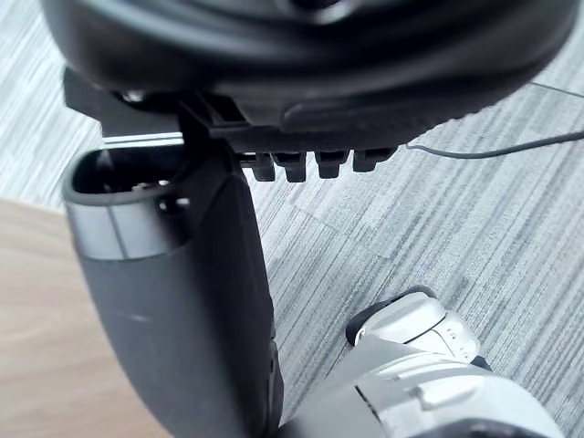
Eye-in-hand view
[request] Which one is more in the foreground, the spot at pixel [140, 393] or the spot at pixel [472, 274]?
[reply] the spot at pixel [140, 393]
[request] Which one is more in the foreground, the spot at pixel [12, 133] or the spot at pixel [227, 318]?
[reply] the spot at pixel [227, 318]
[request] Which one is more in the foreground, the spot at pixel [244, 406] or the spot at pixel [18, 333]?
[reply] the spot at pixel [244, 406]
